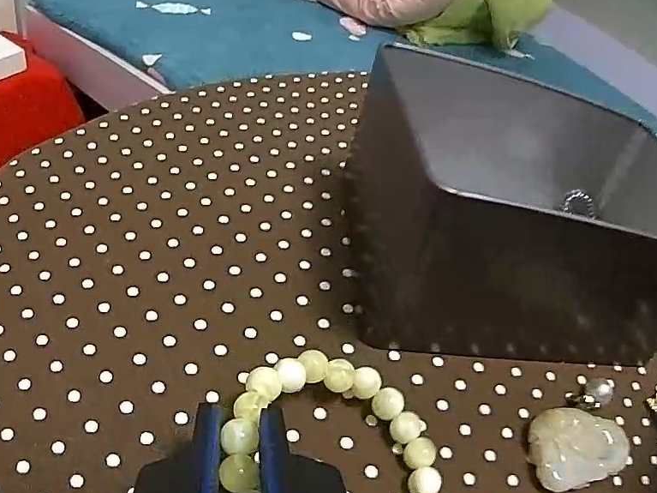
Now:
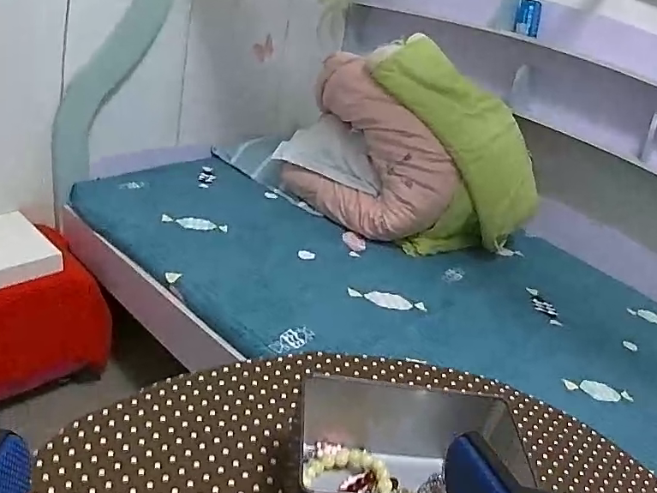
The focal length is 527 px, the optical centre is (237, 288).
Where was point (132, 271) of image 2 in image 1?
[104, 59]
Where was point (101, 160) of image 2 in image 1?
out of view
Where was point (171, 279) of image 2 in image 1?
[149, 61]
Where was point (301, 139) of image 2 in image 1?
out of view
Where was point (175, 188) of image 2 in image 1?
out of view
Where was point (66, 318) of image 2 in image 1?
[33, 121]
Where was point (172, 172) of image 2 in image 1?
out of view
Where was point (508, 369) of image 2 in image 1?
hidden
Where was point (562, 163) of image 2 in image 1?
out of view
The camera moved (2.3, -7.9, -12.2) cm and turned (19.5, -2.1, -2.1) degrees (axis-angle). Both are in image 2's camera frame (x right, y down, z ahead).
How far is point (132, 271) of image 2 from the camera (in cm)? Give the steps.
Match in image 1: (104, 59)
Lens distortion: too large to triangulate
Depth by eye: about 117.6 cm
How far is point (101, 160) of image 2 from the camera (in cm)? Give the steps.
Match in image 1: out of view, so can't triangulate
Depth by eye: about 146.4 cm
